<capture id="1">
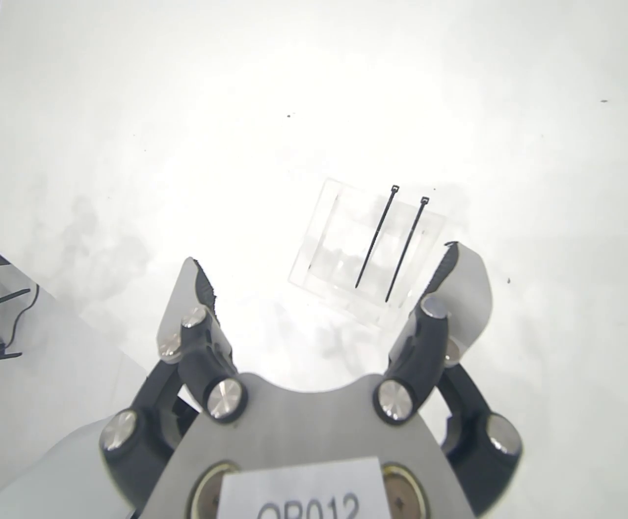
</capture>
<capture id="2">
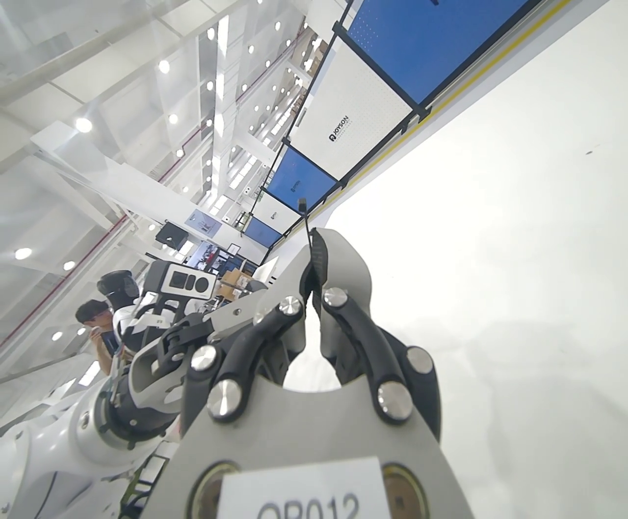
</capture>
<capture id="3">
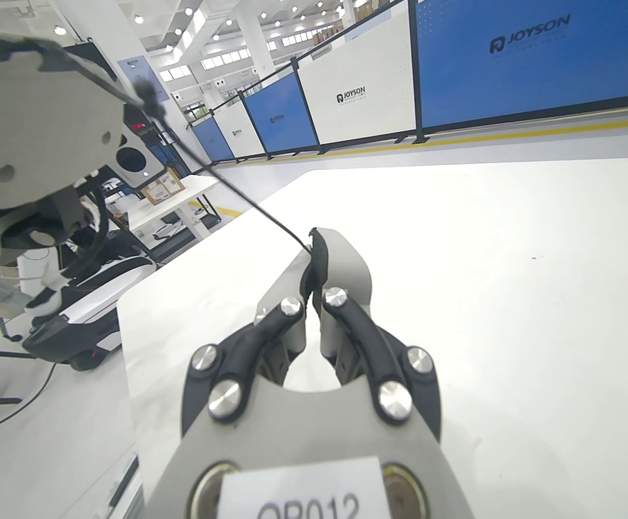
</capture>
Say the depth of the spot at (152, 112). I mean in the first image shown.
The depth at the spot at (152, 112) is 27.2cm.
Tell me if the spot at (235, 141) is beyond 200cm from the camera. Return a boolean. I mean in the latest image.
true
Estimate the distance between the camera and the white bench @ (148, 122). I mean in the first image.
The z-distance from the camera to the white bench @ (148, 122) is 27.6cm.
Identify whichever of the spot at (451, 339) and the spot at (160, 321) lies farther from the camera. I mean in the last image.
Comparing the spot at (160, 321) and the spot at (451, 339), the more distant object is the spot at (160, 321).
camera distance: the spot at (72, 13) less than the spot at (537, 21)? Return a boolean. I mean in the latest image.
false
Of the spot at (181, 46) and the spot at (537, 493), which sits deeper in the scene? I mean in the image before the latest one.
Measured from the camera, the farther of the spot at (181, 46) and the spot at (537, 493) is the spot at (181, 46).
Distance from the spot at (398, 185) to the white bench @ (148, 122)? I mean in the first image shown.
The 3D distance between the white bench @ (148, 122) and the spot at (398, 185) comes to 31.5cm.
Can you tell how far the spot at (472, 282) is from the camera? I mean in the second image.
The range from the camera to the spot at (472, 282) is 19.9cm.
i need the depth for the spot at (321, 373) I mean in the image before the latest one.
The spot at (321, 373) has a depth from the camera of 31.2cm.
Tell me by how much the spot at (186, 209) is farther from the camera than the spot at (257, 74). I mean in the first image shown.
From the camera, the spot at (186, 209) is more distant than the spot at (257, 74) by 3.8cm.
